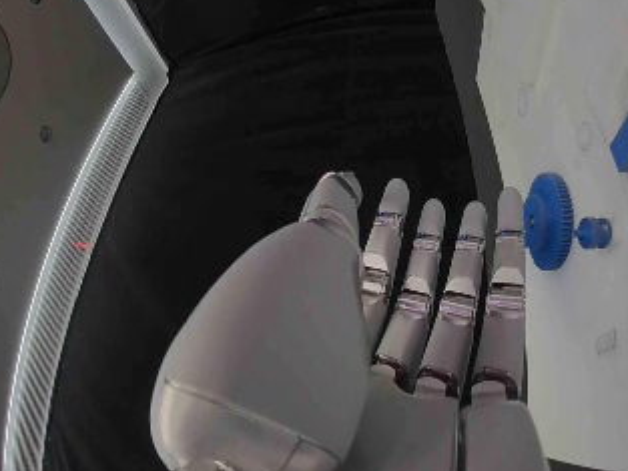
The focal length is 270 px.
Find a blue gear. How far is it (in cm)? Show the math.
Location: (548, 211)
Endpoints: (548, 173), (548, 269)
Span in pixels = 269 − 173 = 96 px
Physical span ≈ 5.1 cm
Depth = focal length × physical span / span in pixels = 270 × 5.1 / 96 = 14.3 cm
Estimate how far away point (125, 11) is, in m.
1.217
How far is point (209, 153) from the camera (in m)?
1.127
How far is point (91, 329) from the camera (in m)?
1.008
